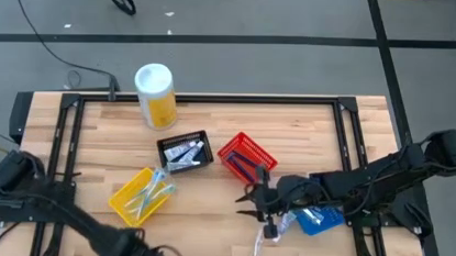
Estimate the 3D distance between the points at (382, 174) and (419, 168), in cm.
6.6
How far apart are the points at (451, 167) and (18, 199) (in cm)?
83.8
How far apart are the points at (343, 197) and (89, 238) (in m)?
0.550
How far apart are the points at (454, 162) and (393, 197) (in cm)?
22.5
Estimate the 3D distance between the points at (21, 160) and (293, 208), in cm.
60.9
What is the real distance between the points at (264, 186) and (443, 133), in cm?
40.4
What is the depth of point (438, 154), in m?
0.708
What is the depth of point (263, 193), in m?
0.820
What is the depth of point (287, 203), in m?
0.846
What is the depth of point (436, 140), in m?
0.710
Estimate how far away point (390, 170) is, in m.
0.714
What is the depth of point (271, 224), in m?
0.859
